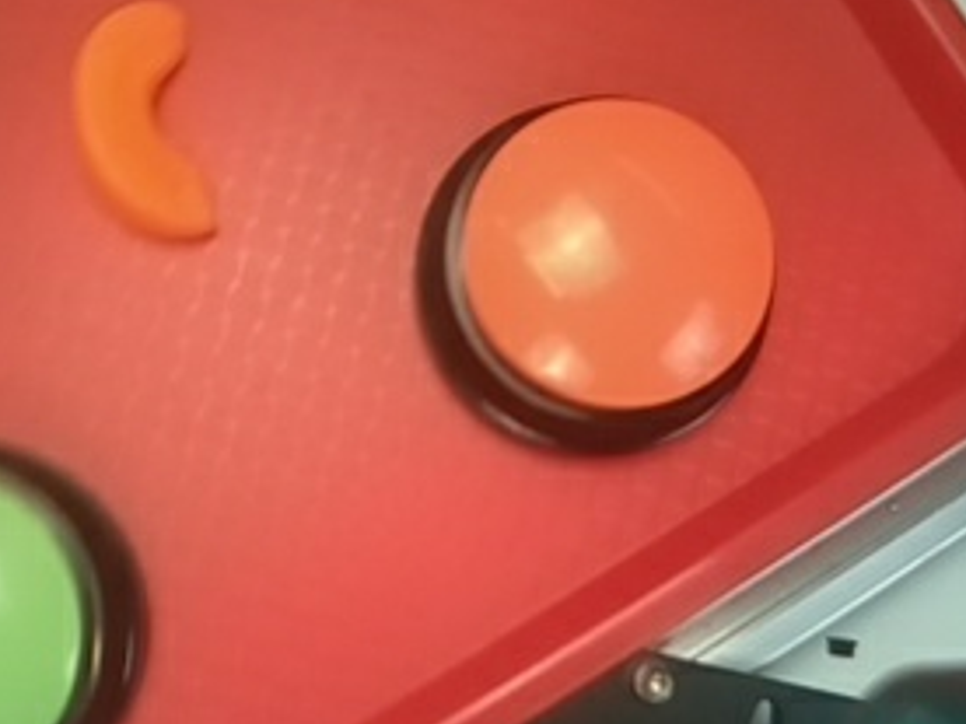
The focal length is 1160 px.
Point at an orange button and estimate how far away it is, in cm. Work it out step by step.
Location: (610, 264)
Edge pixels: (456, 255), (771, 255)
Size in pixels = 771 − 456 = 315 px
Actual size ≈ 6.9 cm
Distance from the camera = focal length × actual size / size in pixels = 1160 × 6.9 / 315 = 25.4 cm
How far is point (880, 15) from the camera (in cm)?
29.5
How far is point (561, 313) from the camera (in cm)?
25.0
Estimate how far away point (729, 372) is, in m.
0.255
